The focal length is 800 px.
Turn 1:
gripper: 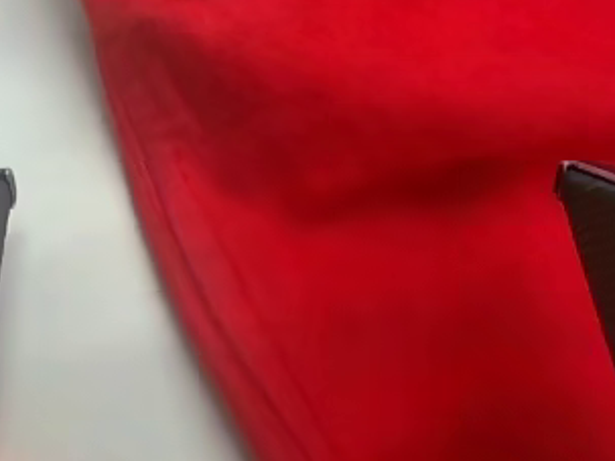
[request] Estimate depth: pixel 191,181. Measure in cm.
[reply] 10.5 cm
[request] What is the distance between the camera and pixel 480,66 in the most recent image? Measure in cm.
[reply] 11.5 cm
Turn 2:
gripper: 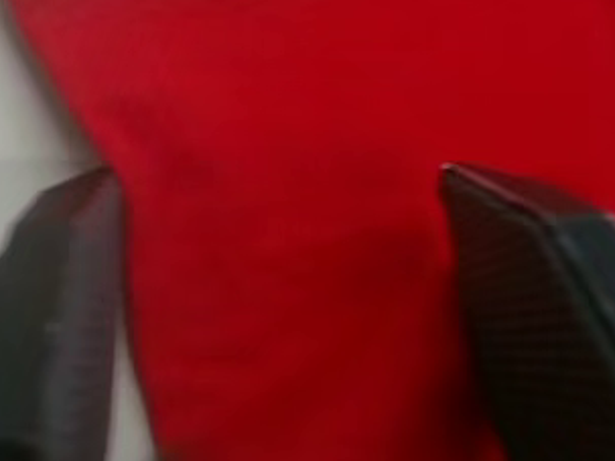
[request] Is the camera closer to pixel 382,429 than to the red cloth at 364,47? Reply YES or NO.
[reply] YES
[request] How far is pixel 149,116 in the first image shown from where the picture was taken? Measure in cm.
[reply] 10.6 cm
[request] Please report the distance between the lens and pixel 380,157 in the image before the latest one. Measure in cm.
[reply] 10.6 cm
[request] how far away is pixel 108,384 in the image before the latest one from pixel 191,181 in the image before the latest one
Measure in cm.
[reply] 2.9 cm
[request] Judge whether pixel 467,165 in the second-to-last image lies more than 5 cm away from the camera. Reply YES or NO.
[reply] YES
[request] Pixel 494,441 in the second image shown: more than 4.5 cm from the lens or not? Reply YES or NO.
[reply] YES
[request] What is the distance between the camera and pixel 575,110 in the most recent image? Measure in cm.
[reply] 12.1 cm
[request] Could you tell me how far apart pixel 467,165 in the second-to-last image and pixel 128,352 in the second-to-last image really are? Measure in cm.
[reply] 5.2 cm
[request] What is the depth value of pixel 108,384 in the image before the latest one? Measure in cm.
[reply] 10.7 cm
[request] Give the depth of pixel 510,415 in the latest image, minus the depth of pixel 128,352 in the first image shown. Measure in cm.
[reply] -2.8 cm
